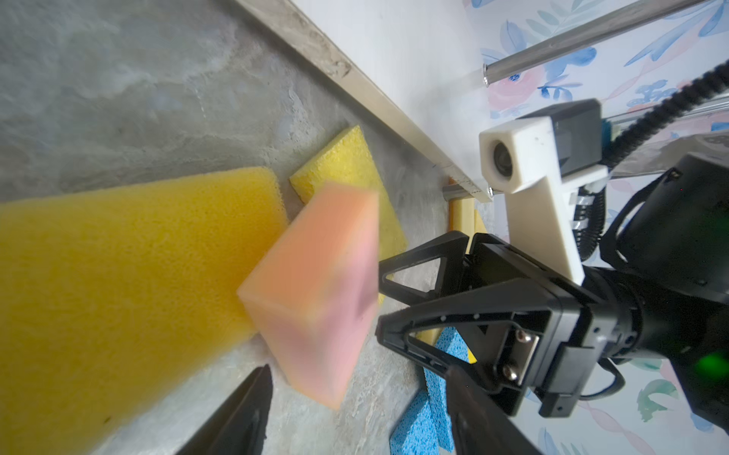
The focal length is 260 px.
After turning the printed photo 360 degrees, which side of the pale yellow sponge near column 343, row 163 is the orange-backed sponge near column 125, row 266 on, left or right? Left
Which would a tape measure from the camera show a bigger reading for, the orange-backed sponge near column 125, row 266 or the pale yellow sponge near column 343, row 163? The pale yellow sponge
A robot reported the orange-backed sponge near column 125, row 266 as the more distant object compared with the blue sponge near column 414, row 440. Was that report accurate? No
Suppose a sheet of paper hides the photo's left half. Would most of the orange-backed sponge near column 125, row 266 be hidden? Yes
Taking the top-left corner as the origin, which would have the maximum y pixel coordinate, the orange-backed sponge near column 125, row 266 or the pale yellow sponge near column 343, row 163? The orange-backed sponge
